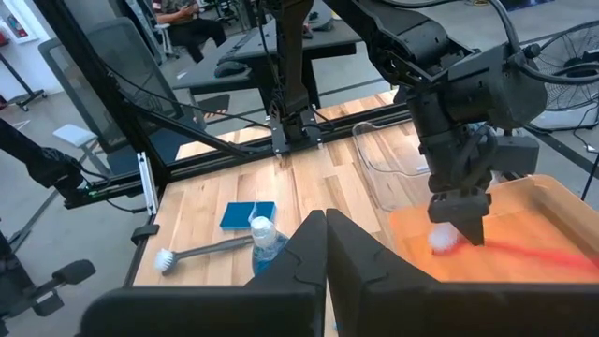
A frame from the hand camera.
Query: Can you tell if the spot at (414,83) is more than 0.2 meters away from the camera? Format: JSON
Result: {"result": true}
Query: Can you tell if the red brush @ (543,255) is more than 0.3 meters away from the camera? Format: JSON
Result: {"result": true}
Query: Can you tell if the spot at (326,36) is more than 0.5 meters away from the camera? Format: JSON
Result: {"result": true}
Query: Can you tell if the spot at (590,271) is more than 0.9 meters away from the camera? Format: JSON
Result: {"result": false}
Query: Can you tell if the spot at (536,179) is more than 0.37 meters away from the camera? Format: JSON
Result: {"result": true}
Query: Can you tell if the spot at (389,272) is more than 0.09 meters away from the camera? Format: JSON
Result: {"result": false}
